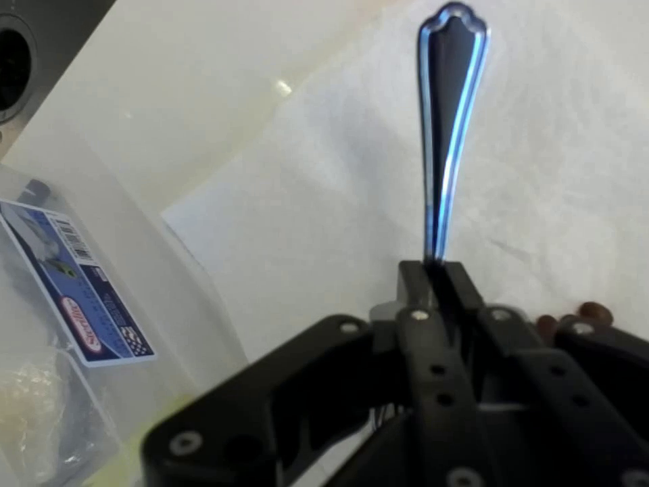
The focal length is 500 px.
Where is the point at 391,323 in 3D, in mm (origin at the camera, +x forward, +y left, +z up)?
(132, -18, -21)

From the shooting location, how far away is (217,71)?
0.239m

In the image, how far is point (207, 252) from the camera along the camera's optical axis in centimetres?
23.7

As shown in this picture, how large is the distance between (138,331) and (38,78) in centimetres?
41.6

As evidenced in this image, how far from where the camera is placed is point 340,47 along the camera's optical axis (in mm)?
216

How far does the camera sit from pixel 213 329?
23.3 centimetres

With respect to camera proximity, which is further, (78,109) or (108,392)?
(78,109)

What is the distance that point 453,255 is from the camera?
0.639 ft

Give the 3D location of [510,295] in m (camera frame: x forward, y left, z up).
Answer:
(0.185, -0.070, -0.020)

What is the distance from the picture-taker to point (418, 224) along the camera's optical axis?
200 millimetres

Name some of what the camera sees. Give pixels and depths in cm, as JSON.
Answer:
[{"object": "silver spoon", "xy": [449, 101], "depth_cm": 14.5}]

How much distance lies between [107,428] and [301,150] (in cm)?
13.4

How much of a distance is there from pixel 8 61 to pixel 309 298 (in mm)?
510

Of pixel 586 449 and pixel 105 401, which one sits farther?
pixel 105 401

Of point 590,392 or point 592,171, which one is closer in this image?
point 590,392

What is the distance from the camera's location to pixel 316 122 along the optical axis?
0.218m

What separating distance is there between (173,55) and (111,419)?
17.1 cm

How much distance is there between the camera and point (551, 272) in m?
0.180
